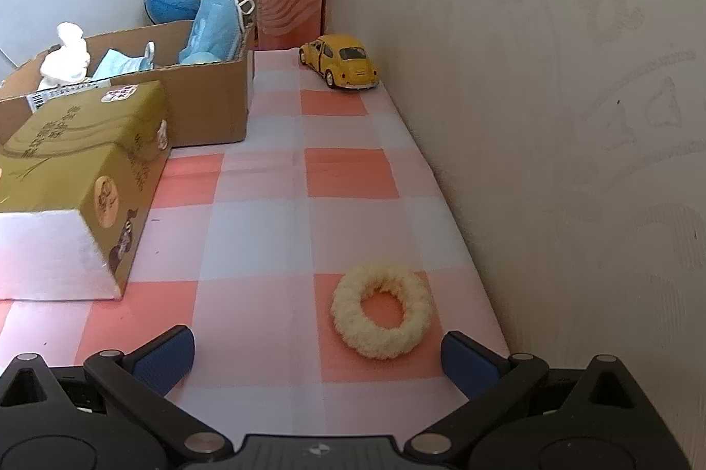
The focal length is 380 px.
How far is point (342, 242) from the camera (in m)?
0.196
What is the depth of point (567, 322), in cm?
12.5
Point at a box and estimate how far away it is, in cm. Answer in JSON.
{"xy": [50, 223], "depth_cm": 12.7}
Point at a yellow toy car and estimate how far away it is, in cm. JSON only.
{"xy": [339, 58], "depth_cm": 32.9}
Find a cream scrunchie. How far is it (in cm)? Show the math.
Position in the image: (373, 341)
Edge pixels: (332, 304), (431, 317)
Apparent size = √((431 − 332)² + (317 − 304)²) = 100 px
Real size ≈ 4.1 cm
Depth = focal length × real size / apparent size = 380 × 4.1 / 100 = 15.6 cm
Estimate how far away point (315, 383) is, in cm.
14.1
